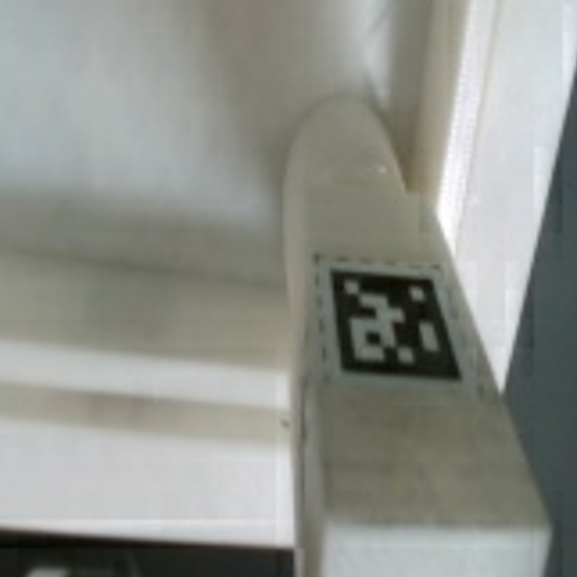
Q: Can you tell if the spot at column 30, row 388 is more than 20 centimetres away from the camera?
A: No.
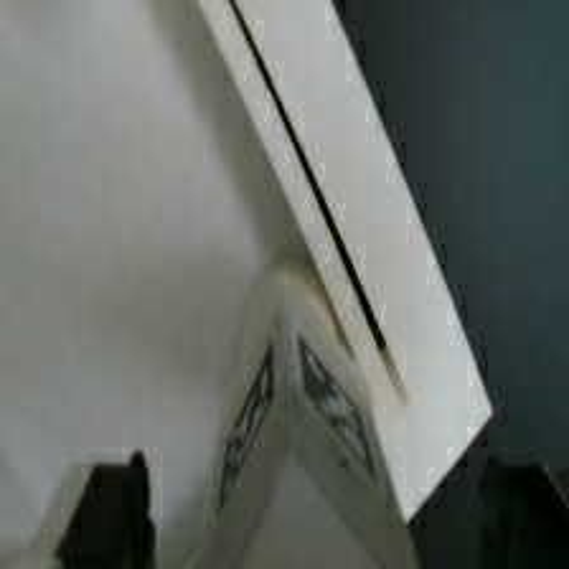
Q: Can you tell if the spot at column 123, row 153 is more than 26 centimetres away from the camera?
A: No.
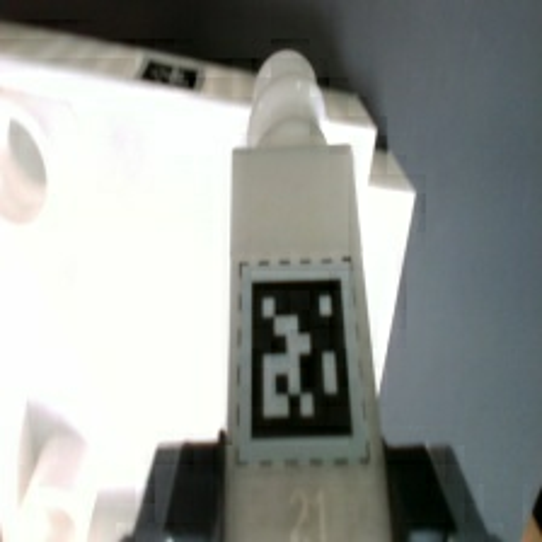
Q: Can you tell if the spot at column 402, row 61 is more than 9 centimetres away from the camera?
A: Yes.
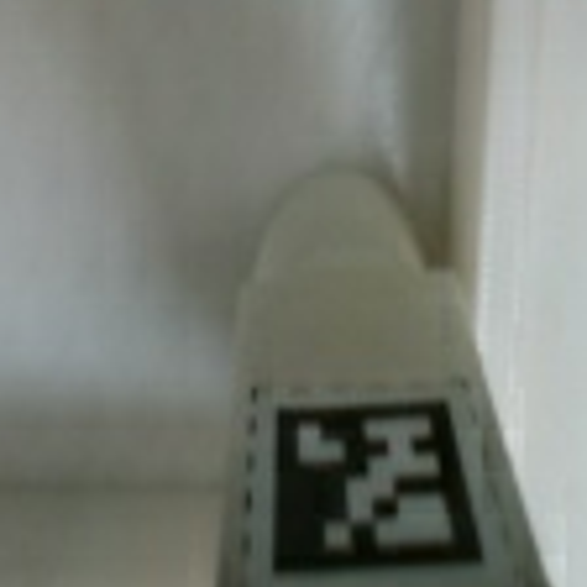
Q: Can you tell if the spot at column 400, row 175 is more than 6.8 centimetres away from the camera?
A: Yes.
